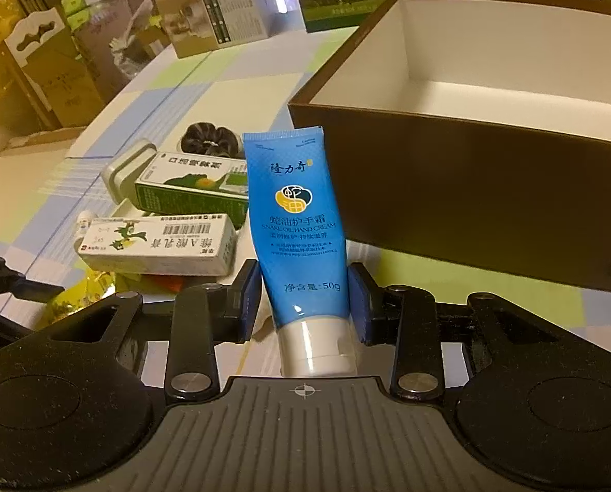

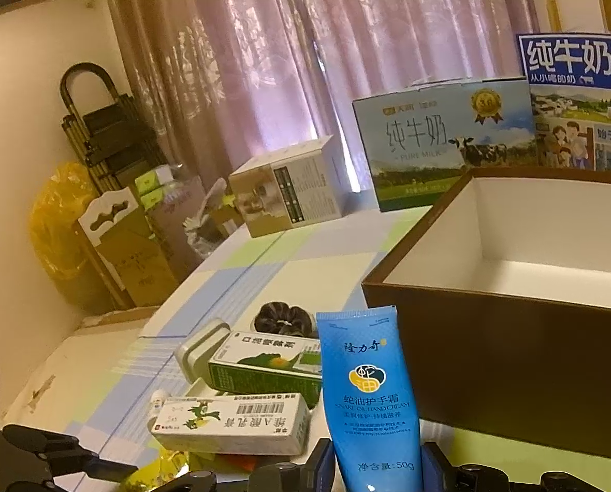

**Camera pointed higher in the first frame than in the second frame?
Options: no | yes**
no

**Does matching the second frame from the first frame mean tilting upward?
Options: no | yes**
yes

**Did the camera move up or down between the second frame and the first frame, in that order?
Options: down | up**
down

